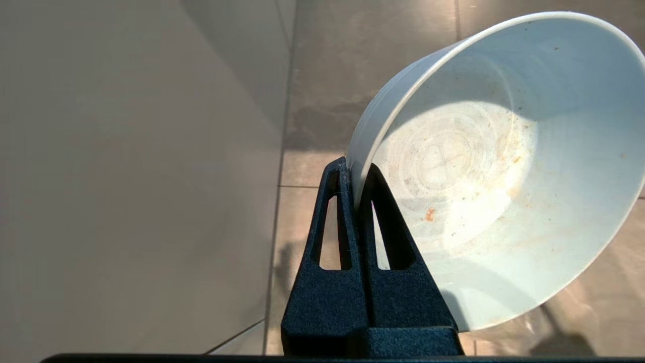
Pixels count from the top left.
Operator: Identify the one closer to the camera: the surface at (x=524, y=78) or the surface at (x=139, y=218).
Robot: the surface at (x=524, y=78)
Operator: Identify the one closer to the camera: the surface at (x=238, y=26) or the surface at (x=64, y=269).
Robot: the surface at (x=64, y=269)
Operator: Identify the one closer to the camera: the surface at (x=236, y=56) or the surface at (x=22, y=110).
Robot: the surface at (x=22, y=110)
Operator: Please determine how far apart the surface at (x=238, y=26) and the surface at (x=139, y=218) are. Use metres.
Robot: around 0.253 meters
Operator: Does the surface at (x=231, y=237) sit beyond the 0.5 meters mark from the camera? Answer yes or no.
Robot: no
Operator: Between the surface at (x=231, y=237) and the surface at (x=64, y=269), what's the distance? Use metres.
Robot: around 0.227 meters
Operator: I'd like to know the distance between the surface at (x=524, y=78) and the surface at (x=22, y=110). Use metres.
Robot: around 0.214 meters
